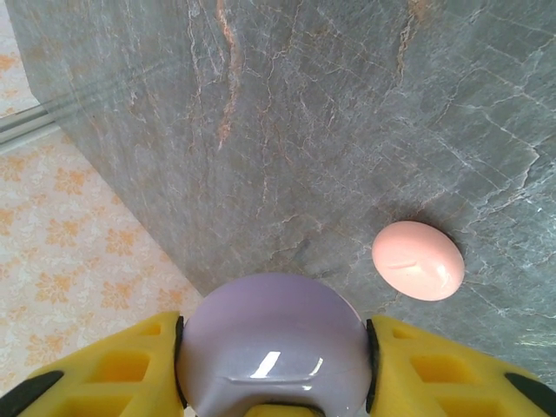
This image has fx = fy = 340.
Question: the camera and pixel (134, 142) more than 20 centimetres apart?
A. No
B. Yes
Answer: B.

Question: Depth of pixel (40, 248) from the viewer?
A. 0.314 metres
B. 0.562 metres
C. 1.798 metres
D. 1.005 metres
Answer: B.

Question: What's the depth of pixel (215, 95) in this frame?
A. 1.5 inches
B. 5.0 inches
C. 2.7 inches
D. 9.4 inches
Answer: D.

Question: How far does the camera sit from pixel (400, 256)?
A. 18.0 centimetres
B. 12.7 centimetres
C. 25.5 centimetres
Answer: A.

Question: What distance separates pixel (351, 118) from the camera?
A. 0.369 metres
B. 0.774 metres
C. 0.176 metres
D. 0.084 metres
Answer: C.

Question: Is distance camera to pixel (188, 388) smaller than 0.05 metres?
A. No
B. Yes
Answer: A.

